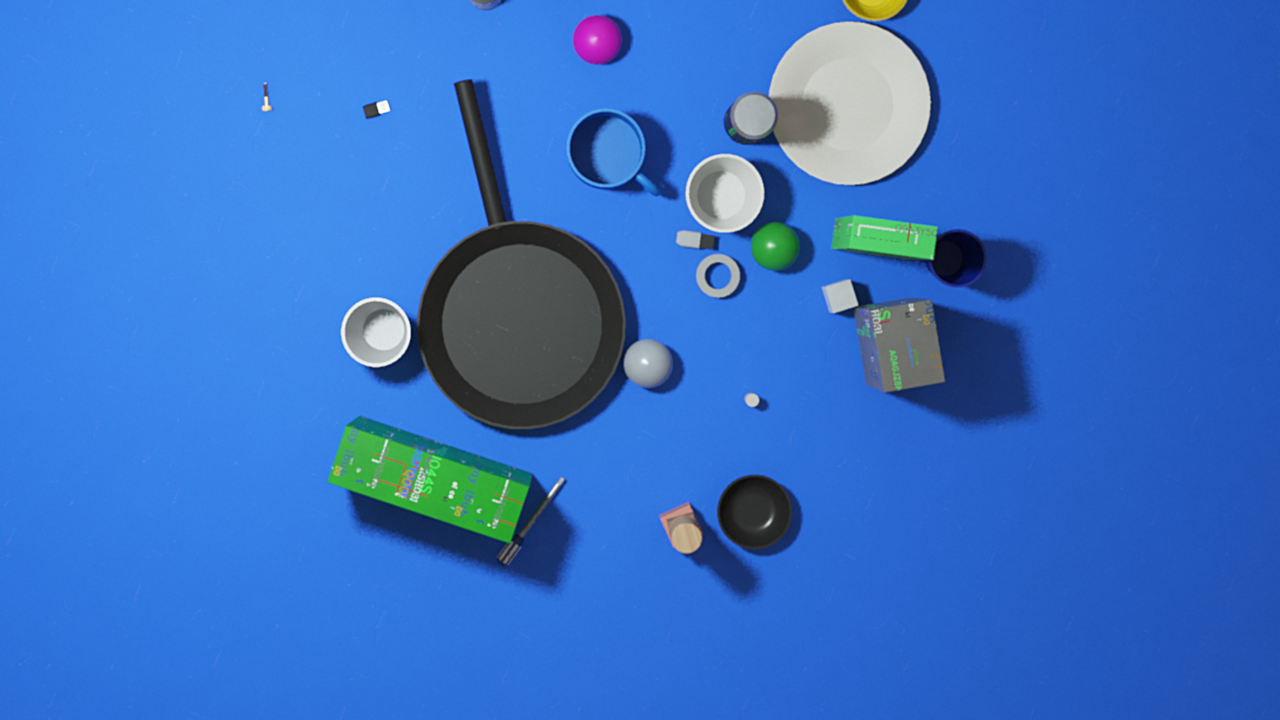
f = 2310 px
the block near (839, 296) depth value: 2.7 m
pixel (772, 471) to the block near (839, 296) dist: 0.2 m
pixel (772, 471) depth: 2.7 m
